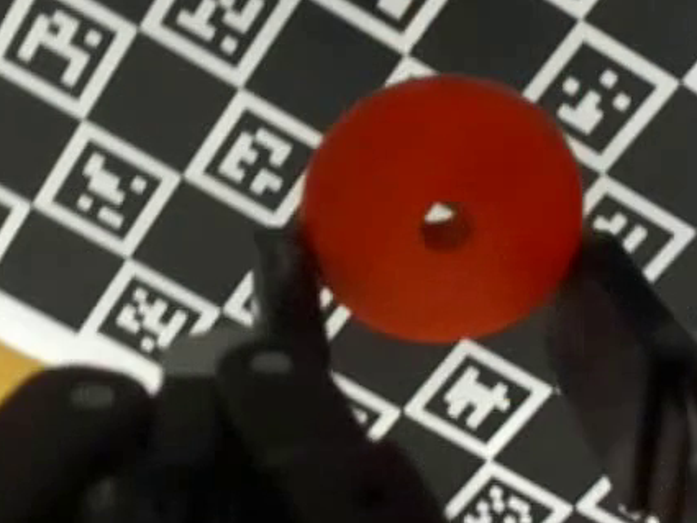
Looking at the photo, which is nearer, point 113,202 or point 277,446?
point 277,446

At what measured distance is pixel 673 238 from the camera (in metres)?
0.215

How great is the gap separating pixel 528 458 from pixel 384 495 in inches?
5.63

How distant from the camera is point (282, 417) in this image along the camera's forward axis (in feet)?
0.386

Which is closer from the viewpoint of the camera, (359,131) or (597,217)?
(359,131)

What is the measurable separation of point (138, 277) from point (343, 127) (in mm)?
73

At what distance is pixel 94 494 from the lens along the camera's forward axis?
111 mm

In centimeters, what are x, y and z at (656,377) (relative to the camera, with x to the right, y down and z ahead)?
(3.4, 1.3, 14.0)

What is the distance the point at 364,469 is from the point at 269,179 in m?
0.111

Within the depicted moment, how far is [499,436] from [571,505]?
0.071 ft

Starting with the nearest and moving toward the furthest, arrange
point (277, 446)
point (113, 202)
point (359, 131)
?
point (277, 446), point (359, 131), point (113, 202)

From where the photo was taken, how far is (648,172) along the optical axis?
20.9 cm

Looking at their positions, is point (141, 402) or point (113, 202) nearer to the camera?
point (141, 402)

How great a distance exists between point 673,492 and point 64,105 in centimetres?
11.7

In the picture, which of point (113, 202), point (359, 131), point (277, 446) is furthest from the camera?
point (113, 202)

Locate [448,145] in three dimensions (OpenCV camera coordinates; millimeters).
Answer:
(13, -15, 159)

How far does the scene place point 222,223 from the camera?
0.213 meters

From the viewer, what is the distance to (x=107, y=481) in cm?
11.3

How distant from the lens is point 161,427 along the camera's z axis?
0.408ft

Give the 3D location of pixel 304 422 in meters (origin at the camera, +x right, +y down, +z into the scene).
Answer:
(-0.004, 0.015, 0.116)

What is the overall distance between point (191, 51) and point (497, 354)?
8.0cm

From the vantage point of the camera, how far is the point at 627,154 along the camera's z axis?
0.679 ft

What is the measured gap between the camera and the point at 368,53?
197mm
